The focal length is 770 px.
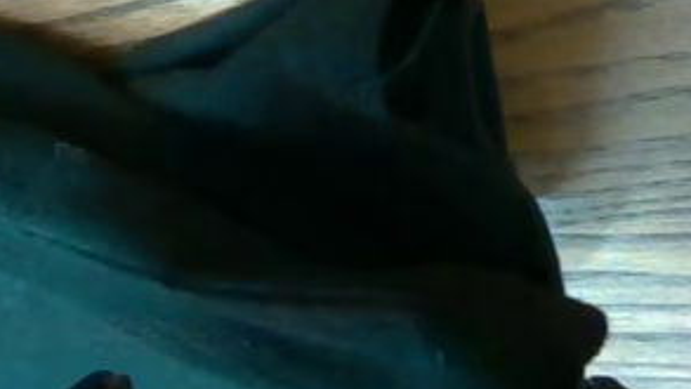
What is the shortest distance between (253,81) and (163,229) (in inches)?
1.35

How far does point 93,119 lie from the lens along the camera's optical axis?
159 millimetres

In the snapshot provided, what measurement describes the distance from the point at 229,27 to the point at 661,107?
8.4cm

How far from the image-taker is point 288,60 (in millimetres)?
140

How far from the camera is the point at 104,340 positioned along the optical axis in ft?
0.676

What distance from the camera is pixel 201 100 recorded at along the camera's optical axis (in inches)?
5.97

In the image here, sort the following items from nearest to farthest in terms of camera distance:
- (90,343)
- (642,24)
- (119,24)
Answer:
(642,24) → (119,24) → (90,343)

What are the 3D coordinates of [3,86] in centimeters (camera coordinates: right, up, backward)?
(-7.3, 2.3, -16.1)

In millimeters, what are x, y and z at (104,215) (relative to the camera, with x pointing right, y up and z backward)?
(-48, -4, -153)

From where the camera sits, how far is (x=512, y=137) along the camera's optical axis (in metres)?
0.152

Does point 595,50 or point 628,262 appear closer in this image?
point 595,50

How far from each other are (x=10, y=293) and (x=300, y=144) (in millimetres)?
101

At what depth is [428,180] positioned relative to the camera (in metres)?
0.141

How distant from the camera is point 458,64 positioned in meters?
0.137

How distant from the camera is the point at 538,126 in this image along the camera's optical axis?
0.150m

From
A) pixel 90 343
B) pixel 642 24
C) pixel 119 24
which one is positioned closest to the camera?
pixel 642 24

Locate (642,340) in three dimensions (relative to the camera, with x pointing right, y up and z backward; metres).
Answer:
(0.067, -0.033, -0.176)

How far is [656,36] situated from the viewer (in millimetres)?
135

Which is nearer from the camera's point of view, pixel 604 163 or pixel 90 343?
pixel 604 163

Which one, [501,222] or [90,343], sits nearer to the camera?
[501,222]

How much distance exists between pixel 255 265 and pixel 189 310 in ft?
0.052

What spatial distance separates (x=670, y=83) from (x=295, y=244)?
0.077m

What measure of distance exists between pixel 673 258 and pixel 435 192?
0.058m
